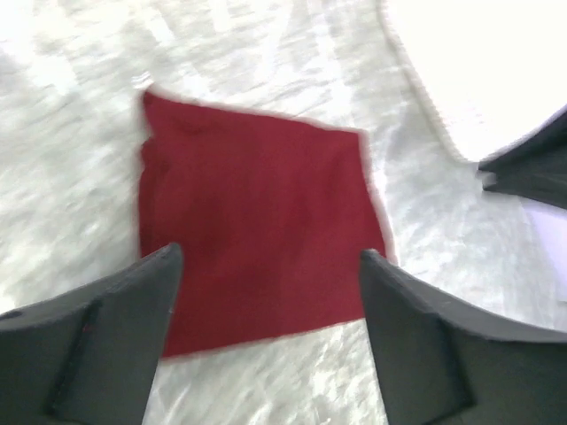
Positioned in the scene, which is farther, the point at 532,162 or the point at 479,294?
the point at 479,294

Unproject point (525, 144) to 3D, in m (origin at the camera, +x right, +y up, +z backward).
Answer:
(0.197, 0.057, -0.277)

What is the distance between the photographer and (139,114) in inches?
11.45

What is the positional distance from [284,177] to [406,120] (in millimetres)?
256

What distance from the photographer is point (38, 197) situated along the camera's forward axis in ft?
0.788

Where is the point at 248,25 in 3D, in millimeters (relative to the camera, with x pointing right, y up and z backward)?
(-37, 207, -376)

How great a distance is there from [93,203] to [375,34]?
45.3 centimetres

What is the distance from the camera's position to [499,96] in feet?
1.691

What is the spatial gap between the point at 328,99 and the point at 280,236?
0.633 feet

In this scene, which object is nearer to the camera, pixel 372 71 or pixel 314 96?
pixel 314 96

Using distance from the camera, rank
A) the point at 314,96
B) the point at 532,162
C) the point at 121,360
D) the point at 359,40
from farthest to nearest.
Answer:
the point at 359,40 → the point at 314,96 → the point at 532,162 → the point at 121,360

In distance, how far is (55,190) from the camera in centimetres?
24.6

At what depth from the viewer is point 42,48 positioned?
0.261 metres

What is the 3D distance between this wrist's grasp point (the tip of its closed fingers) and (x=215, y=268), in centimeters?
15.4

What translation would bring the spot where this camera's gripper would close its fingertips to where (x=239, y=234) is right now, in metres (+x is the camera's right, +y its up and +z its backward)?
(-0.032, 0.000, -0.161)

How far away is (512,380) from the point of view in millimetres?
53

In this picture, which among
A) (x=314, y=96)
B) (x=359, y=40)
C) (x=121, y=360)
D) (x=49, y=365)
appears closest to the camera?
(x=49, y=365)

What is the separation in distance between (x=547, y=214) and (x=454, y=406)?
30.61 inches

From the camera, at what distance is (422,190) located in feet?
1.606

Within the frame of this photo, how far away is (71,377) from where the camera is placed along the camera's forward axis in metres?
0.075

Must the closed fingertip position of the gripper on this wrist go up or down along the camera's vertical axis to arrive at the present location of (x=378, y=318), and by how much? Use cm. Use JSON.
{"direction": "down", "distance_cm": 1.8}

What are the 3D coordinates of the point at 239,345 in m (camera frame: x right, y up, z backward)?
(-0.036, -0.110, -0.290)

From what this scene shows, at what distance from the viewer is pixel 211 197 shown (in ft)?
0.991

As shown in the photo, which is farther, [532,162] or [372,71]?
[372,71]

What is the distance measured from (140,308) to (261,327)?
0.207 metres

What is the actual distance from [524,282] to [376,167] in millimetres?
387

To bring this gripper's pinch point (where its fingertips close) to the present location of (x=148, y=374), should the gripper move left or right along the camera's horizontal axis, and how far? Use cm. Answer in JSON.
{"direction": "left", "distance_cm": 4.0}
